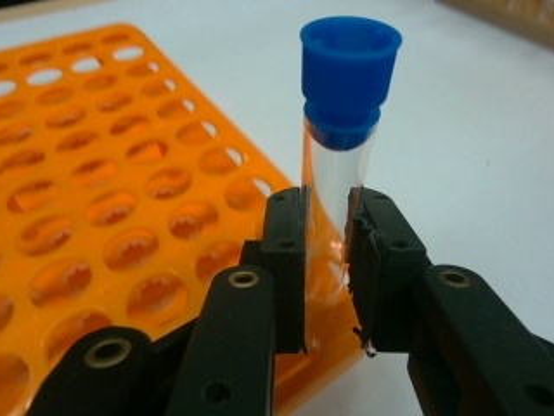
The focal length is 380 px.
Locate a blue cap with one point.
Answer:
(348, 82)

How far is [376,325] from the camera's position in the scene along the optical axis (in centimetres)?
7.9

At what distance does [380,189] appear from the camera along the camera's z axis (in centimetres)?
20.9

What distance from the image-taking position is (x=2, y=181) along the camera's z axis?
0.494 ft

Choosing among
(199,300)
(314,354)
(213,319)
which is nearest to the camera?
(213,319)

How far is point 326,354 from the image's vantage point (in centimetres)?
9.4

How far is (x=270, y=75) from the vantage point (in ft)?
0.957

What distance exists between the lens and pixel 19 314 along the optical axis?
0.113 metres

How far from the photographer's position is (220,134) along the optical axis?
0.168m

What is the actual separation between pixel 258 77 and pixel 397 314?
0.247m

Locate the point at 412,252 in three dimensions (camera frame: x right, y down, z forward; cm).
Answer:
(2.7, 0.9, 7.5)

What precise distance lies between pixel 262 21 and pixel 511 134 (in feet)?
0.788

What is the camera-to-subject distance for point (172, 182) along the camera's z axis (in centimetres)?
15.0

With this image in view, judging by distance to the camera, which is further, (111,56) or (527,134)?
(527,134)

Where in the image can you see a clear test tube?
(338, 186)

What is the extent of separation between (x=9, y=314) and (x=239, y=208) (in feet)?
0.255

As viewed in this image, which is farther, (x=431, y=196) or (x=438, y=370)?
(x=431, y=196)

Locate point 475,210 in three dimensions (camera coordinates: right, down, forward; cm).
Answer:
(10.7, 0.1, 19.8)

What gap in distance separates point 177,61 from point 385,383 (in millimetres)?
278
